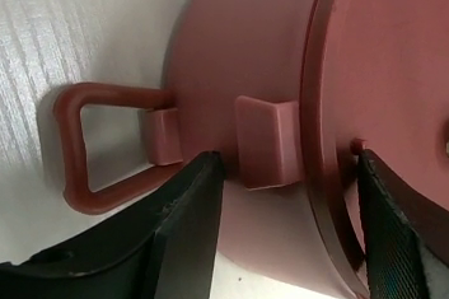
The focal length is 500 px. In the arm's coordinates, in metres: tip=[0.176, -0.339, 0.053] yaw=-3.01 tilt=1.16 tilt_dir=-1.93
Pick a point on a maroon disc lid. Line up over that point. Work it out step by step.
Maroon disc lid: pixel (411, 17)
Where the gripper would land: (284, 164)
Gap right in the picture ≈ 0.048 m
Gap up in the picture ≈ 0.050 m
Picture right, in the arm's axes = (cos(yaw), sin(yaw)) = (cos(-3.01), sin(-3.01)) = (-0.991, -0.131)
Picture up, in the arm's axes = (-sin(yaw), cos(yaw)) = (0.131, -0.991)
Move = gap right × picture right + gap up × picture up = 0.048 × (-0.991, -0.131) + 0.050 × (0.131, -0.991) = (-0.041, -0.056) m
New position = tip + move = (0.176, -0.339) + (-0.041, -0.056) = (0.135, -0.395) m
Distance to move = √((-0.041)² + (-0.056)²) = 0.069 m
Lined up already (within 0.02 m)? 0.069 ≥ 0.02, so no
